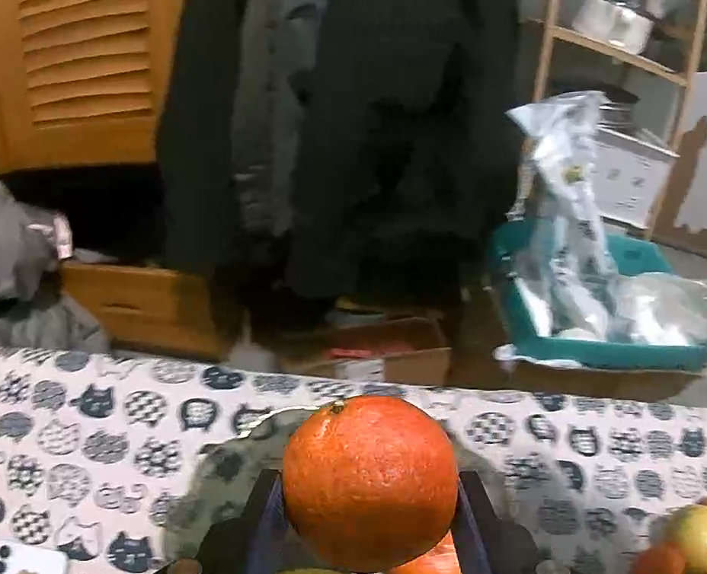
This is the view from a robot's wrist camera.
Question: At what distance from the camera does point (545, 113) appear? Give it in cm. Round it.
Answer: About 50cm

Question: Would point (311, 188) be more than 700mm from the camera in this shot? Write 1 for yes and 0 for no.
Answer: 0

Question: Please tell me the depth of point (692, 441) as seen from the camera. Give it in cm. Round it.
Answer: About 39cm

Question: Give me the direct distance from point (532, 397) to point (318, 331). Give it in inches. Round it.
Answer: About 20in

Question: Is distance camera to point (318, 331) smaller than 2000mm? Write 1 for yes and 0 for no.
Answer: 1

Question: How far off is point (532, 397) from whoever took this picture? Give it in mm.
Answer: About 406mm

